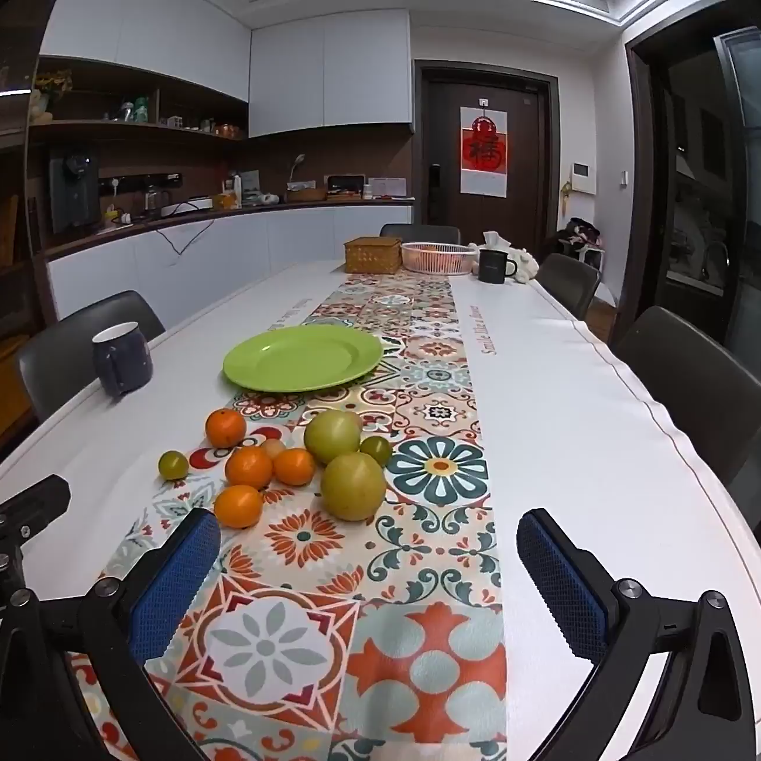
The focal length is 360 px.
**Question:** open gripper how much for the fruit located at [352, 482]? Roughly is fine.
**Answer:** 0.05 m

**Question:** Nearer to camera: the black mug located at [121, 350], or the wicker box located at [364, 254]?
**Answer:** the black mug

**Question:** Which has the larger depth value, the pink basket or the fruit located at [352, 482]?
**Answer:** the pink basket

